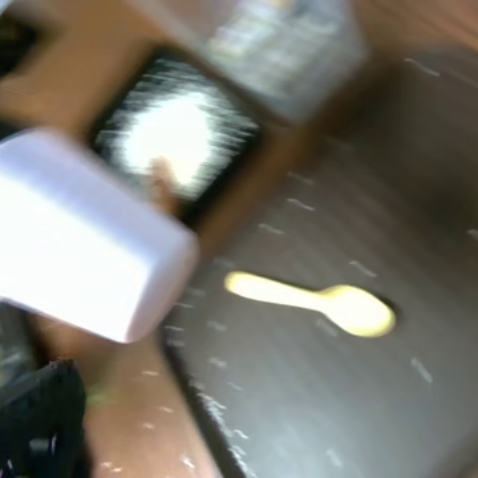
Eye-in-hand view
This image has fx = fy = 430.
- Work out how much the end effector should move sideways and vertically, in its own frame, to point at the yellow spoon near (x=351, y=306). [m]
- Right by 0.05 metres; down by 0.13 metres
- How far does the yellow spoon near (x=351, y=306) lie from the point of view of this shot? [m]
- 0.36 metres
